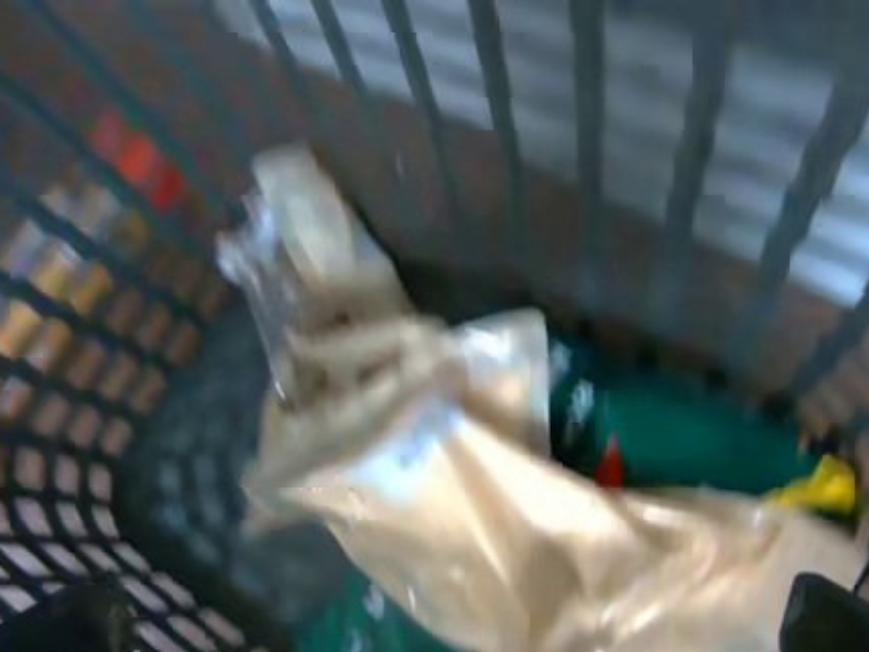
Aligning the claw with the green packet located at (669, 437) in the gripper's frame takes 8.8 centimetres to the right and 7.3 centimetres down.
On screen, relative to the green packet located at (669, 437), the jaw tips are lower.
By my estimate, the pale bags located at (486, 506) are 24.1 centimetres from the camera.
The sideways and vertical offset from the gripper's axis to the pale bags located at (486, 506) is 0.9 centimetres to the right and 7.7 centimetres down.
